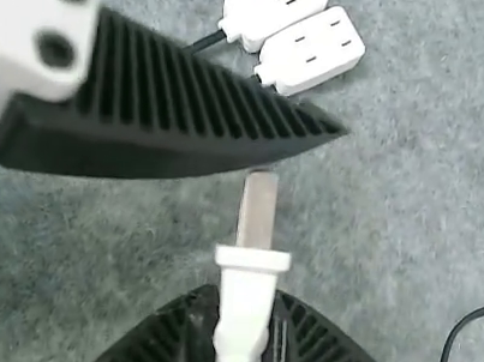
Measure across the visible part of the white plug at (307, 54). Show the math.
Physical size ~ 3.1 cm
Edge pixels: (293, 27), (321, 82)
Size in pixels = sqrt((321 - 293)**2 + (82 - 27)**2) = 62 px
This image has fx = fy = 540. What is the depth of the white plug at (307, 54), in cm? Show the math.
Distance from the camera = focal length * physical size / size in pixels = 540 * 3.1 / 62 = 27.0 cm
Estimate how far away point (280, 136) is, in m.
0.10
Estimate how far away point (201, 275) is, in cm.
25.9
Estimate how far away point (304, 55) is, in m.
0.28
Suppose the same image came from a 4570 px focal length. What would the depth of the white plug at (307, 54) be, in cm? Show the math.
Distance from the camera = focal length * physical size / size in pixels = 4570 * 3.1 / 62 = 228.5 cm
